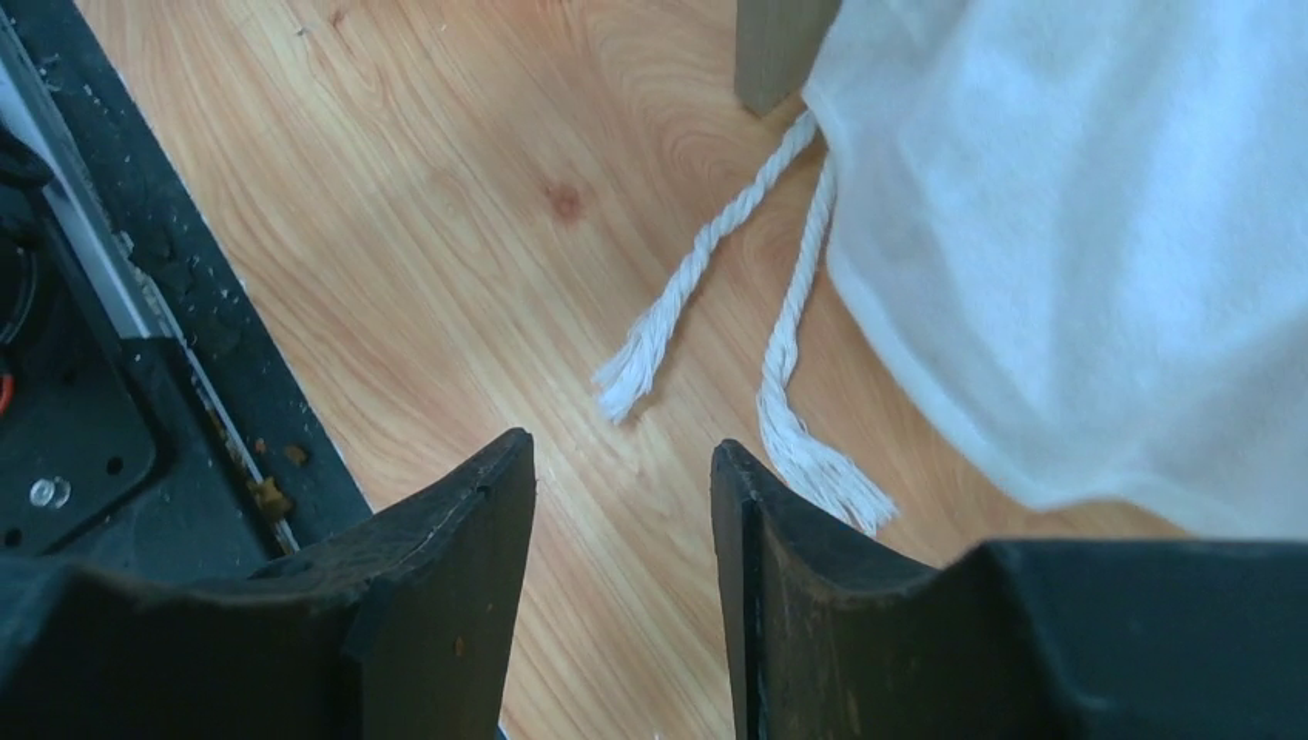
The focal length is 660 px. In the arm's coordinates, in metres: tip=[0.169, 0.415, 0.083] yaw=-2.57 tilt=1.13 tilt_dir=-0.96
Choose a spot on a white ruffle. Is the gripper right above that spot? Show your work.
White ruffle: pixel (1080, 232)
Where the gripper would land: (651, 473)
Gap right in the picture ≈ 0.090 m
Gap up in the picture ≈ 0.034 m
Picture right, in the arm's axes = (cos(yaw), sin(yaw)) = (cos(-2.57), sin(-2.57)) = (-0.841, -0.541)
Picture up, in the arm's axes = (-sin(yaw), cos(yaw)) = (0.541, -0.841)
Move = gap right × picture right + gap up × picture up = 0.090 × (-0.841, -0.541) + 0.034 × (0.541, -0.841) = (-0.057, -0.077) m
Target = tip + move = (0.169, 0.415) + (-0.057, -0.077) = (0.112, 0.338) m
Distance to move = √((-0.057)² + (-0.077)²) = 0.096 m
Lined up (within 0.02 m)? 0.096 ≥ 0.02, so no
